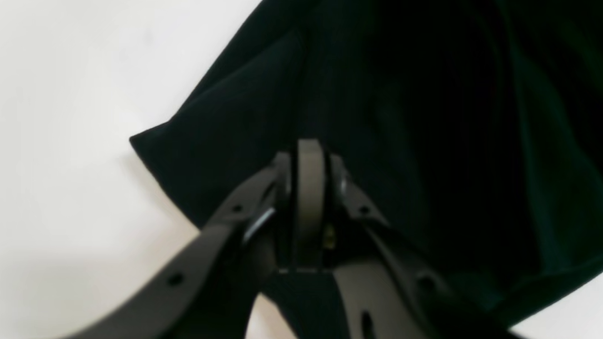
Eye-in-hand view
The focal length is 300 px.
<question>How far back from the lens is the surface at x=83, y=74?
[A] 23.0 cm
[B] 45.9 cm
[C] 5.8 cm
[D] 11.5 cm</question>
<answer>A</answer>
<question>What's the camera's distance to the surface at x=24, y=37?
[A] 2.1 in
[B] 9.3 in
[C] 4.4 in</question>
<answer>B</answer>
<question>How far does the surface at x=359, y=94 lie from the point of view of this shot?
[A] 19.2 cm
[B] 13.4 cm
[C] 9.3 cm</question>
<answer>A</answer>
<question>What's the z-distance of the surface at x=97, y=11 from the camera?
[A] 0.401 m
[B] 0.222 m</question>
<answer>B</answer>
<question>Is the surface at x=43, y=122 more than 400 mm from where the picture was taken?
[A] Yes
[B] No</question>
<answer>B</answer>
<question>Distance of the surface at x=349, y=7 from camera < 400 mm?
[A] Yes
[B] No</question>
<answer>A</answer>
